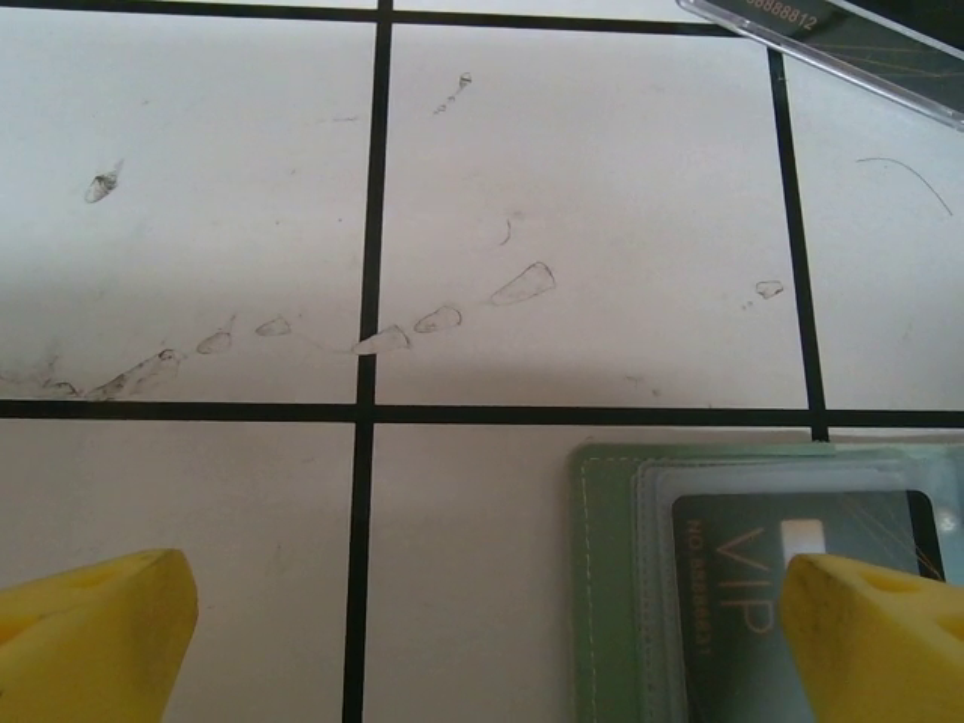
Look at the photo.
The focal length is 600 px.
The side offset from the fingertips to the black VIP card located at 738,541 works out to 2.0 inches to the right.
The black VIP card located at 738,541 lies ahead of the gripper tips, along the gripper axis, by 0.9 inches.
